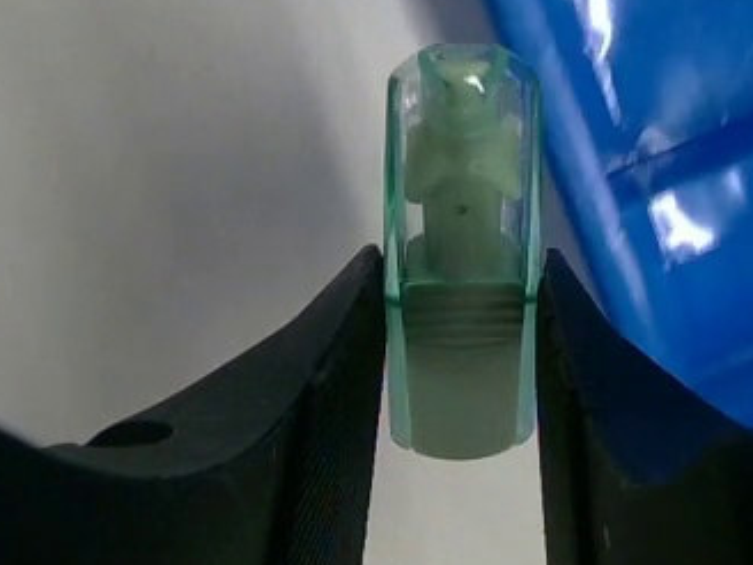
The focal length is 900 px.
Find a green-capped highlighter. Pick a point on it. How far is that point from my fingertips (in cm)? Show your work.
Where the fingertips would meet: at (463, 267), depth ~ 14.9 cm
Green-capped highlighter: at (462, 166), depth ~ 12.1 cm
Ahead = object depth - fingertip depth = 12.1 - 14.9 = -2.8 cm
Right of the fingertips ~ 0.1 cm
Down from the fingertips ~ -1.7 cm
Total distance = sqrt(ahead**2 + right**2 + down**2) = sqrt((-2.8)**2 + 0.1**2 + (-1.7)**2) = 3.3 cm
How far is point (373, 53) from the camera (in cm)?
29.9
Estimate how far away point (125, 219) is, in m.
0.30
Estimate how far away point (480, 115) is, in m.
0.12
